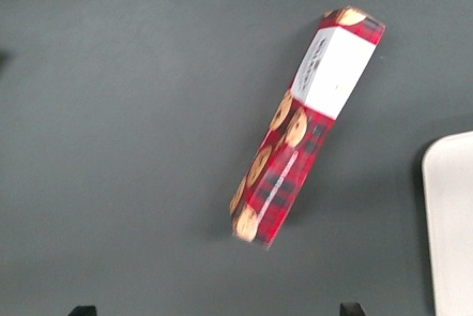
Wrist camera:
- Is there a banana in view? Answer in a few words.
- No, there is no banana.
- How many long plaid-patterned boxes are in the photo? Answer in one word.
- One
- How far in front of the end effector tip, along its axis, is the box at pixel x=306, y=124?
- About 225 mm.
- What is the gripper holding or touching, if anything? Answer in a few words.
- Nothing
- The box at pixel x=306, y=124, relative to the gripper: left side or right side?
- Right.
